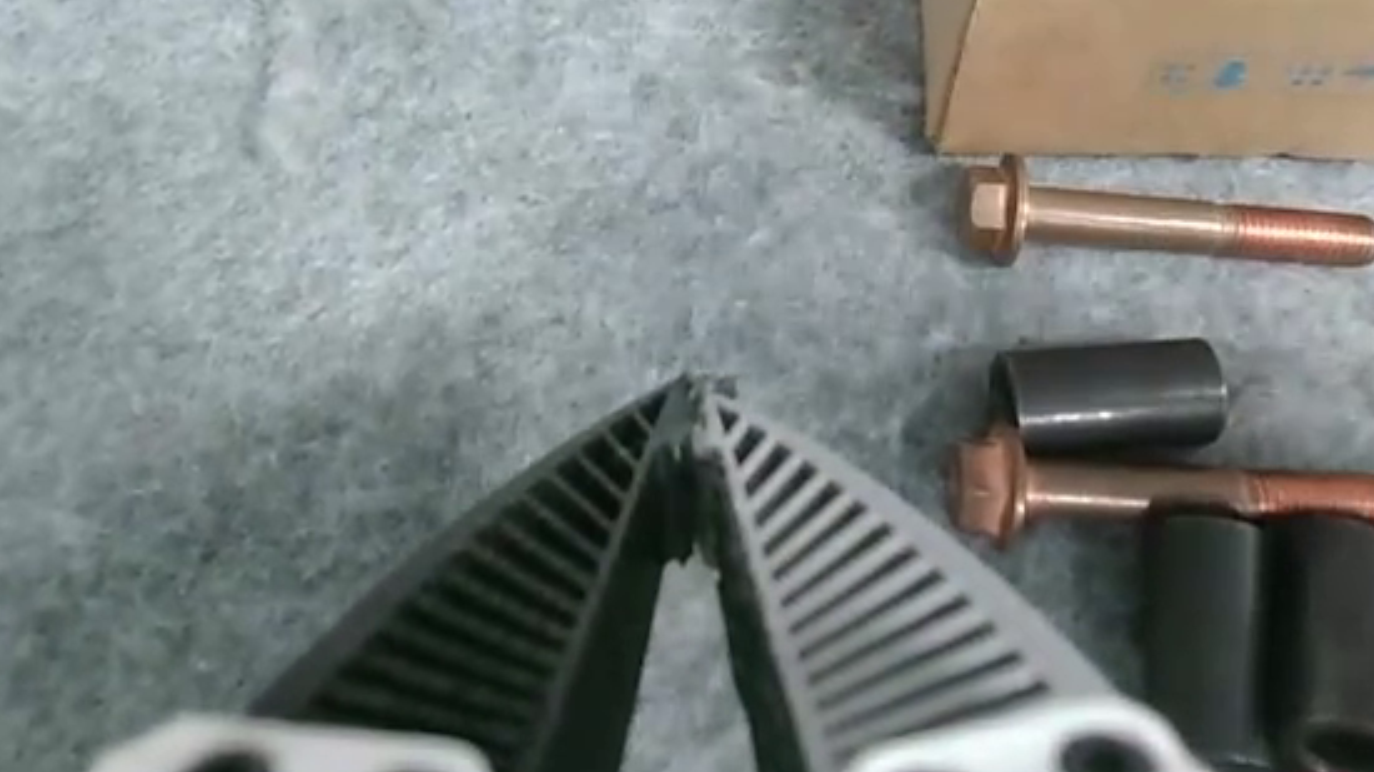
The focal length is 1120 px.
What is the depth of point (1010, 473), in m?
0.17
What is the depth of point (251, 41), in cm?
23.0
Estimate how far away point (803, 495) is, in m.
0.11
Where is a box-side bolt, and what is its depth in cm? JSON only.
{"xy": [1167, 221], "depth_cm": 19.9}
